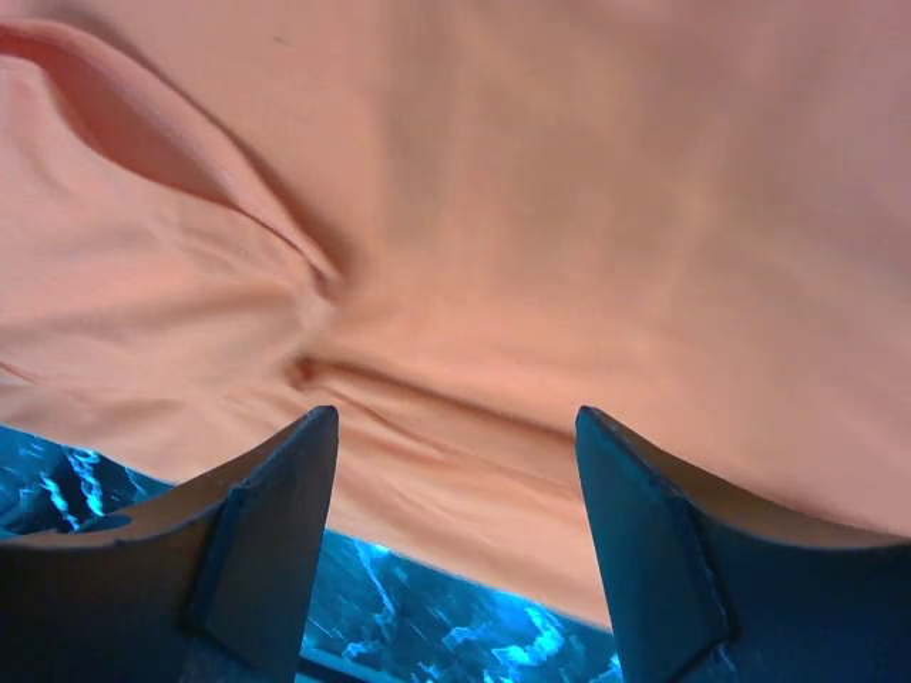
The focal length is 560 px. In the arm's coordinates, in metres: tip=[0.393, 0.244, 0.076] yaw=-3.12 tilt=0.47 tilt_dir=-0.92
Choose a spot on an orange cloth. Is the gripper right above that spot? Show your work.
Orange cloth: at (634, 209)
Spot straight below the gripper: (507, 317)
Error right in the picture ≈ 0.040 m
Error up in the picture ≈ 0.042 m
Picture right, in the arm's axes = (cos(yaw), sin(yaw)) = (cos(-3.12), sin(-3.12)) = (-1.000, -0.022)
Picture up, in the arm's axes = (-sin(yaw), cos(yaw)) = (0.022, -1.000)
Move = error right · picture right + error up · picture up = 0.040 · (-1.000, -0.022) + 0.042 · (0.022, -1.000) = (-0.039, -0.043) m
New position = tip + move = (0.393, 0.244) + (-0.039, -0.043) = (0.354, 0.201) m
Length of the move = √((-0.039)² + (-0.043)²) = 0.058 m
Lined up (within 0.02 m)? 0.058 ≥ 0.02, so no
